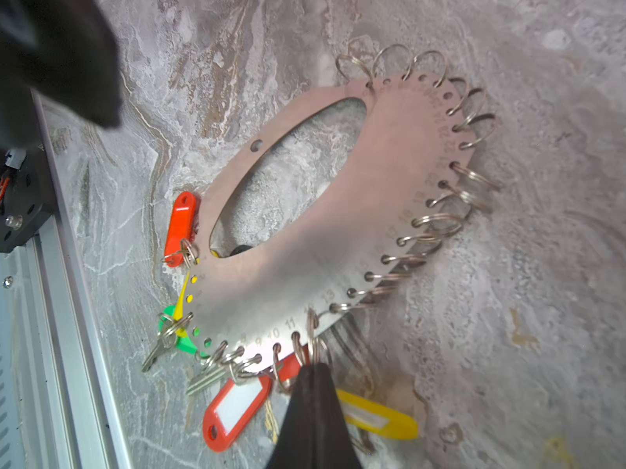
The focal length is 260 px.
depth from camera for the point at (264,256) 5.6 inches.
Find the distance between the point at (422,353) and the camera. 4.6 inches.
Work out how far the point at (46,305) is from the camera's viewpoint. 8.6 inches.
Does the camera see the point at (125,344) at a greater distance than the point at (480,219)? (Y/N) Y.
